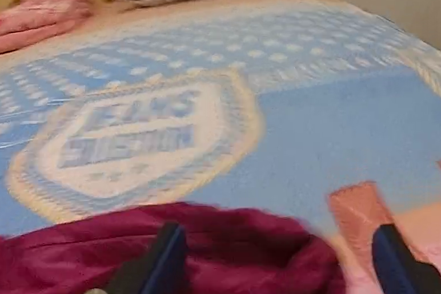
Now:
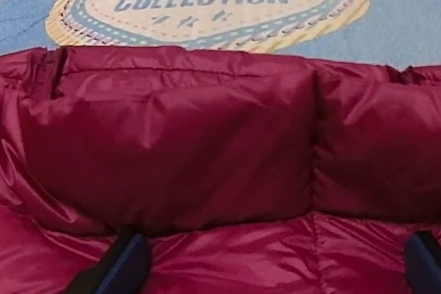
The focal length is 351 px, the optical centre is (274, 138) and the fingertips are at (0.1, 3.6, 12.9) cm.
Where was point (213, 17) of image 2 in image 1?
[132, 171]
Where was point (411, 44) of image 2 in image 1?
[294, 164]
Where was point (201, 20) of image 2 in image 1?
[123, 174]
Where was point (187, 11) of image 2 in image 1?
[112, 166]
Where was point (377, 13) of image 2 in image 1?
[268, 139]
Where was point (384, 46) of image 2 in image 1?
[268, 175]
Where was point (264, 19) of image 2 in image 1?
[171, 167]
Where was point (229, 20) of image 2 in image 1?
[145, 172]
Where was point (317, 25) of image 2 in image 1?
[214, 166]
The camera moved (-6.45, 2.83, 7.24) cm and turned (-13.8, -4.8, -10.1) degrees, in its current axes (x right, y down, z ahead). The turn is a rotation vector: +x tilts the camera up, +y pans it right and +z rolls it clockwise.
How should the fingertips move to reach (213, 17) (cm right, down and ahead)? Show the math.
Match in image 1: (132, 171)
Lens distortion: too large to triangulate
Depth ≈ 28.4 cm
Right of the camera ≈ -5.2 cm
Down from the camera ≈ -10.3 cm
From the fingertips = (right, down, depth) − fingertips = (-5.2, -10.3, 28.4) − (0.1, 3.6, 12.9) = (-5.3, -13.9, 15.5) cm
Is that point where the fingertips would close? no
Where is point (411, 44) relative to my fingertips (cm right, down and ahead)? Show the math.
Match in image 1: (294, 164)
Lens distortion: too large to triangulate
Depth ≈ 26.0 cm
Right of the camera ≈ 11.1 cm
Down from the camera ≈ -7.6 cm
From the fingertips = (right, down, depth) − fingertips = (11.1, -7.6, 26.0) − (0.1, 3.6, 12.9) = (11.0, -11.2, 13.1) cm
Is that point where the fingertips would close? no
